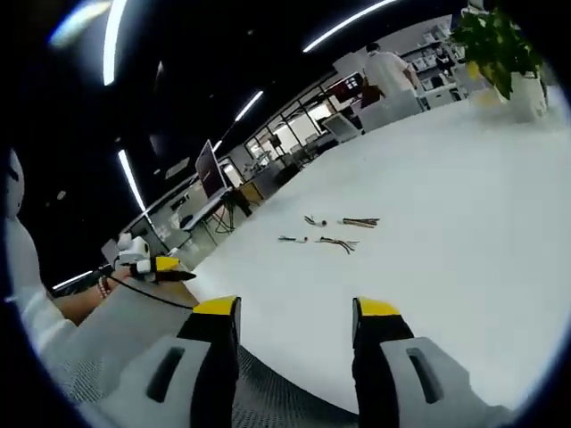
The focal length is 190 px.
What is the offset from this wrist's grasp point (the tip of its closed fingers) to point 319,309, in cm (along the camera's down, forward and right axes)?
(4.5, 6.1, 1.9)

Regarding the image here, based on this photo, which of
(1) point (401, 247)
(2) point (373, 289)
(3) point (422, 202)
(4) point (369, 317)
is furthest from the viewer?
(3) point (422, 202)

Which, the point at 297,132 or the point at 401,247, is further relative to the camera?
the point at 297,132

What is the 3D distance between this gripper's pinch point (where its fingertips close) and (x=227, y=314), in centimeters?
6.2

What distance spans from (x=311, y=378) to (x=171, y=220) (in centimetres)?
585.0

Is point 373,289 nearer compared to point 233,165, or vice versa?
point 373,289

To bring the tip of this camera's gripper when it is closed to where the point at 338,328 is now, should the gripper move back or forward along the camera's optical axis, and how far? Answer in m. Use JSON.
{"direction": "forward", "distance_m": 0.027}

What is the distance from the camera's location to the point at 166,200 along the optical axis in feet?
15.46

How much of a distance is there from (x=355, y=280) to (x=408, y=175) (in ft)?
0.83

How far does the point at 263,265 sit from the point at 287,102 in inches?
233.41

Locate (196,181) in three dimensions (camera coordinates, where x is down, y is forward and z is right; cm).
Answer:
(-111.8, 514.9, -288.1)

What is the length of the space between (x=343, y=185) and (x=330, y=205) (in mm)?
100

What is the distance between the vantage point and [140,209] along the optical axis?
14.420 ft

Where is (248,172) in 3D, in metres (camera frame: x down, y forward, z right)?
(-1.356, 5.391, -1.283)

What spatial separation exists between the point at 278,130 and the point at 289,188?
5.13 m

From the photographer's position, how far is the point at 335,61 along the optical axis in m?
3.81

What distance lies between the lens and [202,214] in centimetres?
72.5

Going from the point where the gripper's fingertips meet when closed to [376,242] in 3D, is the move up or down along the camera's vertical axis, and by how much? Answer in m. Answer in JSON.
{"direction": "up", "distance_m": 0.023}

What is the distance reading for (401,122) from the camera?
0.77 meters

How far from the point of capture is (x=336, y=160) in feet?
2.67

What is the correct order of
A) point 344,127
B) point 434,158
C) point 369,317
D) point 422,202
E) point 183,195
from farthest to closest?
point 183,195
point 344,127
point 434,158
point 422,202
point 369,317

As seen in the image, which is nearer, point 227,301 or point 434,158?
point 227,301

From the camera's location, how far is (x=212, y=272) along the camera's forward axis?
489 millimetres

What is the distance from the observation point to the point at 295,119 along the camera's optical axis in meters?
5.17

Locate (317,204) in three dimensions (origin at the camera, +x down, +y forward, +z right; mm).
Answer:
(-35, 475, 64)

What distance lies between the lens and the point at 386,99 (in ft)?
3.29

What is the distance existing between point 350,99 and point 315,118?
203.6 cm
